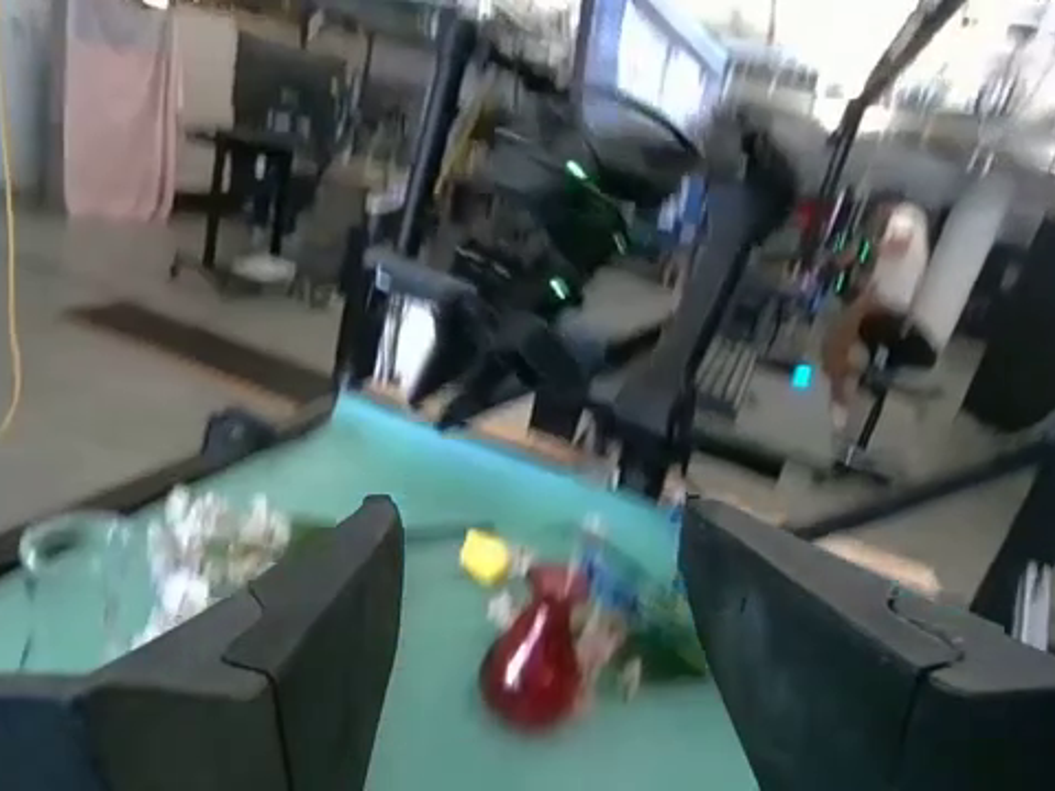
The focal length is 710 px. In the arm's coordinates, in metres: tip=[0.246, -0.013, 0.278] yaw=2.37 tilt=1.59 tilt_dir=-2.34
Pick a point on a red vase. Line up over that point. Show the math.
Red vase: at (532, 662)
Going straight down, the gripper lands: below the image
Error right in the image ≈ 0.087 m
Error up in the image ≈ 0.283 m
Image right, in the arm's axes = (cos(yaw), sin(yaw)) = (cos(2.37), sin(2.37)) = (-0.717, 0.697)
Image up, in the arm's axes = (-sin(yaw), cos(yaw)) = (-0.697, -0.717)
Move = error right × image right + error up × image up = 0.087 × (-0.717, 0.697) + 0.283 × (-0.697, -0.717) = (-0.260, -0.142) m
New position = tip + move = (0.246, -0.013) + (-0.260, -0.142) = (-0.014, -0.155) m
Distance to move = √((-0.260)² + (-0.142)²) = 0.296 m
Lined up before the move (within 0.02 m)? 0.296 ≥ 0.02, so no
